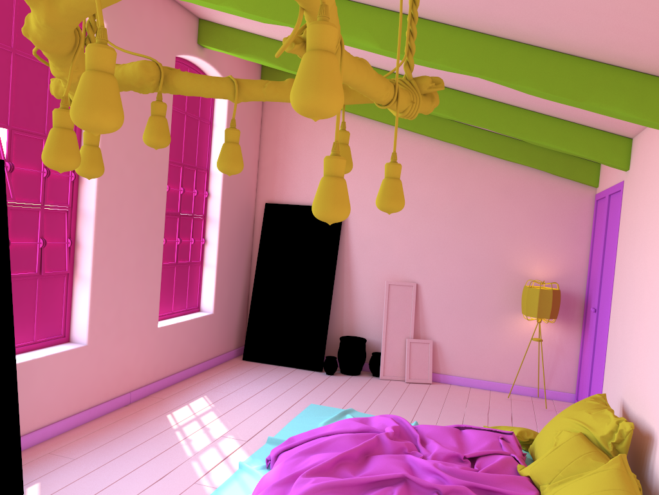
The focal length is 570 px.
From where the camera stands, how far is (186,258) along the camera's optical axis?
698 centimetres

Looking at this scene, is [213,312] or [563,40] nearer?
[563,40]

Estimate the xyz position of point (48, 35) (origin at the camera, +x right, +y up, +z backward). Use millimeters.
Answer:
(-691, 536, -1404)

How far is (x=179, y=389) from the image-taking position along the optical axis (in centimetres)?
633

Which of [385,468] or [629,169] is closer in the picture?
[385,468]

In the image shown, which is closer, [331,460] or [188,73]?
[188,73]

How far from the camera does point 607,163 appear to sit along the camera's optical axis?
5.20m

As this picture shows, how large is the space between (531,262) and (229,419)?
4.16 m

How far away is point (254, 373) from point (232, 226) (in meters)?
1.94

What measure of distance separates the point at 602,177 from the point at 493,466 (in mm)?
4147

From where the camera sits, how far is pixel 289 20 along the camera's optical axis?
413cm

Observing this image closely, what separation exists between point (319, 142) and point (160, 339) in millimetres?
3476

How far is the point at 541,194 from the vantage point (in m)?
7.12

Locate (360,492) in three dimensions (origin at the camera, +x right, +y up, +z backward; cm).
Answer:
(18, -141, -337)

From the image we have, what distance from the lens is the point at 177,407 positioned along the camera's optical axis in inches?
226

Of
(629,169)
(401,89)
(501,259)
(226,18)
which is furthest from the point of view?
(501,259)

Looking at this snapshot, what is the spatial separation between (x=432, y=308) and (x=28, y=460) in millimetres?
4942

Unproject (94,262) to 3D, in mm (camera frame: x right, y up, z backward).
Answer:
(-2094, -76, -5094)

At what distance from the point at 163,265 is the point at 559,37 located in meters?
4.73

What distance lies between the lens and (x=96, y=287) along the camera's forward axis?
16.9 ft

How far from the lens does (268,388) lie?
6653 millimetres

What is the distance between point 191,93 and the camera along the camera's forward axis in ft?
7.14

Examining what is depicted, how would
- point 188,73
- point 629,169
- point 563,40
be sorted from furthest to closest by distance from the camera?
1. point 629,169
2. point 563,40
3. point 188,73
